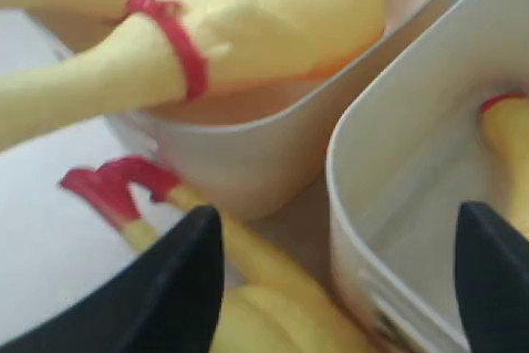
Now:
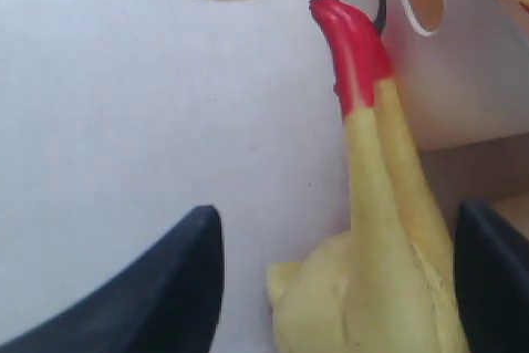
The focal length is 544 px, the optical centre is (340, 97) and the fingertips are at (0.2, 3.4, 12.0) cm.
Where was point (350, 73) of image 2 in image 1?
[106, 209]
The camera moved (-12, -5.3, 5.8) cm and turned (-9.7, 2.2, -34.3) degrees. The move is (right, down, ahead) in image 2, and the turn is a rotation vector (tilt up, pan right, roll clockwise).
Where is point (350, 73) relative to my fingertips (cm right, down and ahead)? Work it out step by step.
In image 1: (106, 209)
Lens distortion: small
With the camera's turn undone = (106, 209) rotated by (9.7, -2.2, 34.3) degrees = (85, -38)
Shift in x = 85 - 350 = -265 px
Pixels from centre = 85 - 340 = -255 px
Depth = (focal length · move right - pixels from centre · move ahead) / shift = (544 · (-12) - (-255) · 5.8) / (-265) = (-6528 - (-1479)) / (-265) = -5049 / (-265) = 19.1 cm
Right of the camera = (x - centre x) · depth / focal length = (350 - 340) · 19.1 / 544 = 0.4 cm
Down from the camera = (y - centre y) · depth / focal length = (73 - 97) · 19.1 / 544 = -0.8 cm
From the fingertips = (right, down, depth) - fingertips = (0.4, -0.8, 19.1) - (0.2, 3.4, 12.0) = (0.2, -4.2, 7.1) cm
Is that point where the fingertips would close? no
